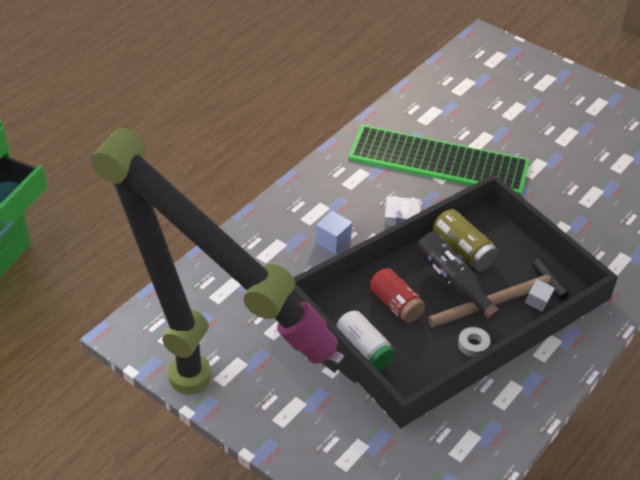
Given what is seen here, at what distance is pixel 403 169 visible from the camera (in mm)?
2737

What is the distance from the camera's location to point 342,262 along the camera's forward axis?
2.45 m

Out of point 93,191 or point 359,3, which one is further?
point 359,3

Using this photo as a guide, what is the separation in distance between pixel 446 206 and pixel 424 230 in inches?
2.95

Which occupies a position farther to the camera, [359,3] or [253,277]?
[359,3]

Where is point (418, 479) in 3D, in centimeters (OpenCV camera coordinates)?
(18.9, 46.0, 213.5)

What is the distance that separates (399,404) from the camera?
217.2 centimetres

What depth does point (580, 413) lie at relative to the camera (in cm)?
313.8

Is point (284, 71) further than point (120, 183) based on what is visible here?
Yes

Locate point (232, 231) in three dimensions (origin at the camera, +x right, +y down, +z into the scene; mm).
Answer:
(-204, -20, 2588)

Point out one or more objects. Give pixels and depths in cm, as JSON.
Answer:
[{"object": "box", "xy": [400, 209], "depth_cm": 261.1}]

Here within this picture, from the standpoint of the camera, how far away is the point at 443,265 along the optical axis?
242.0 cm

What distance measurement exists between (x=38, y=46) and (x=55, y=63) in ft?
0.44

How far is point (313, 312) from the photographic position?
1965 millimetres

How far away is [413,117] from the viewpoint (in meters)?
2.89

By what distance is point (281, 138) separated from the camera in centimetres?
393.5

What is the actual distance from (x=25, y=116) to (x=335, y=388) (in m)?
2.16

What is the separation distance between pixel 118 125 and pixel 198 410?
6.378 ft
